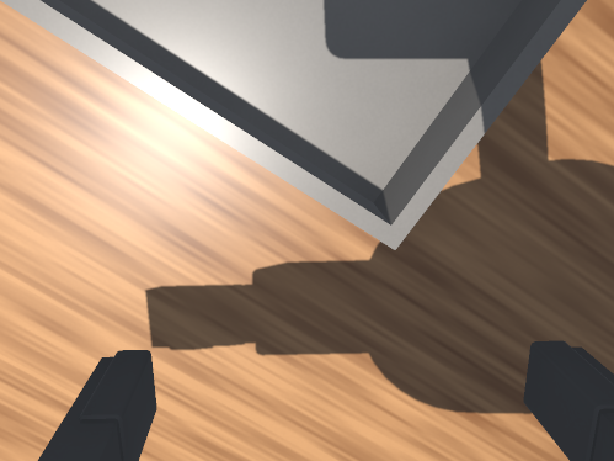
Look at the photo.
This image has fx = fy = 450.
1. Which is closer to the gripper's fingertips, pixel (195, 57) or pixel (417, 253)? Answer in a sentence.
Pretty sure it's pixel (417, 253).
2. To get the tool pointing straight at pixel (292, 308), which way do I go and by how much? No need to be exact. Answer in a sentence.
1 cm left and 0 cm up should do it.
3. Tell me whether the jaws would still fall short of pixel (292, 308) once pushed 1 cm along their axis. Yes or no?
yes
